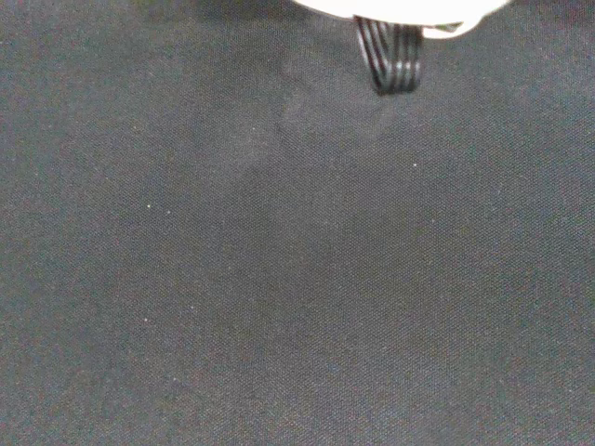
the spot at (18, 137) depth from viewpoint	20.1 centimeters
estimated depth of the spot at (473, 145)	19.0 centimeters
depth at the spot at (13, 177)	19.8 centimeters
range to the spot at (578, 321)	17.7 centimeters
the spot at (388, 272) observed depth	18.3 centimeters
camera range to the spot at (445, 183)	18.8 centimeters
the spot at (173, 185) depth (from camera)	19.4 centimeters
